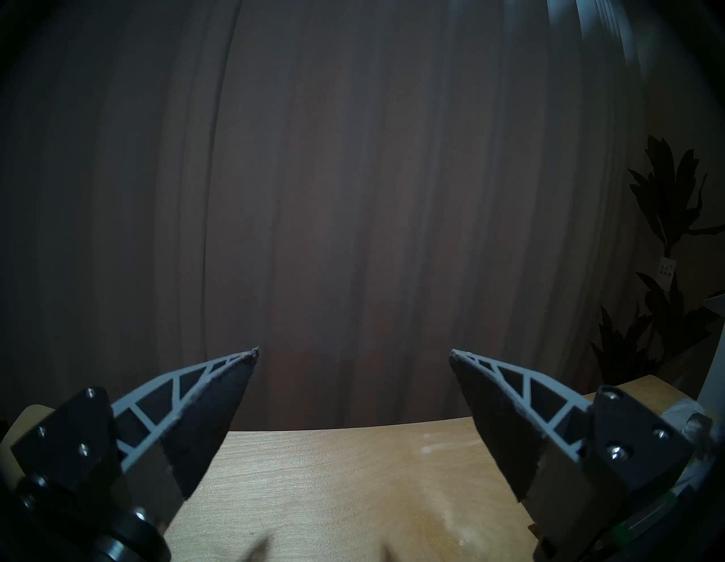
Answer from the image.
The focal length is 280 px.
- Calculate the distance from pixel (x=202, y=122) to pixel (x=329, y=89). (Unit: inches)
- 13.0 in
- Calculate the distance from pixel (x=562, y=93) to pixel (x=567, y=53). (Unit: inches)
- 7.6 in
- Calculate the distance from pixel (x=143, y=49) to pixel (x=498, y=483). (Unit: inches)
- 43.6 in
